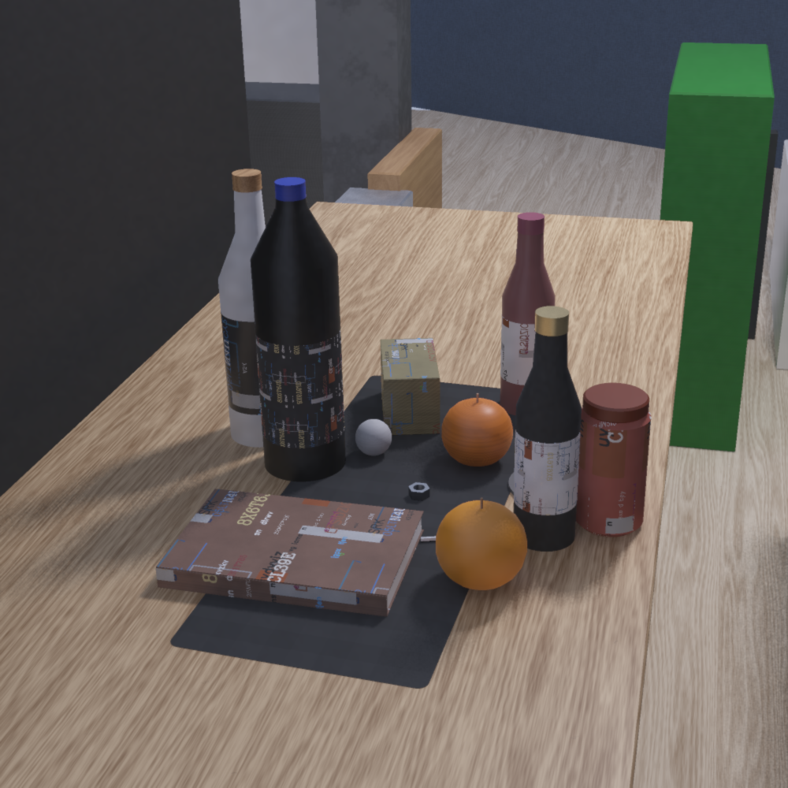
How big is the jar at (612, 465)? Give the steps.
Actual size ≈ 14.7 cm
Opposite edges: (609, 537), (617, 383)
Apparent size = √((617 − 609)² + (537 − 383)²) = 154 px
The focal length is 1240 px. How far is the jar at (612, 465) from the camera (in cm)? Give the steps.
Depth = focal length × actual size ÷ apparent size = 1240 × 14.7 ÷ 154 = 118.4 cm
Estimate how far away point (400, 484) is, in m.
1.297
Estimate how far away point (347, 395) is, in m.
1.498
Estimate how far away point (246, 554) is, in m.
1.138
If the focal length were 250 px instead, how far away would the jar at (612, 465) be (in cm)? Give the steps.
Depth = focal length × actual size ÷ apparent size = 250 × 14.7 ÷ 154 = 23.9 cm
